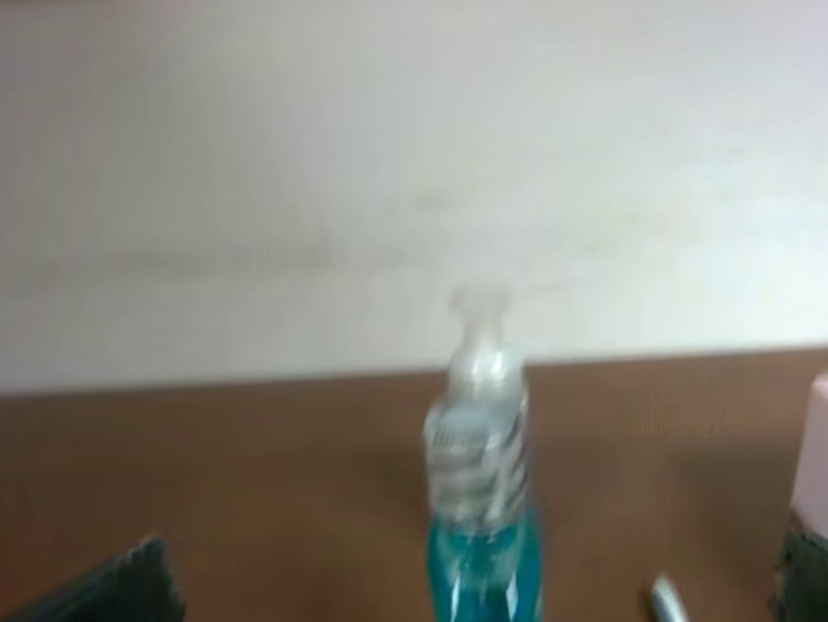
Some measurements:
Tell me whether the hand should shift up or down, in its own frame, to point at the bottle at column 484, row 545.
down
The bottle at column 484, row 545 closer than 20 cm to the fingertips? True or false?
true
